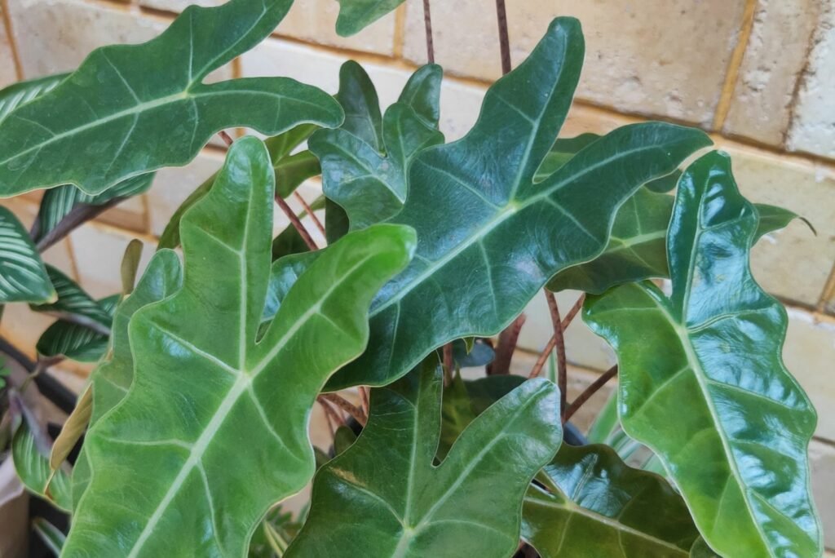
How far away from the viewer does the green leaf at pixel <509, 211> sit, in meters? A rough figure will do. 0.67 meters.
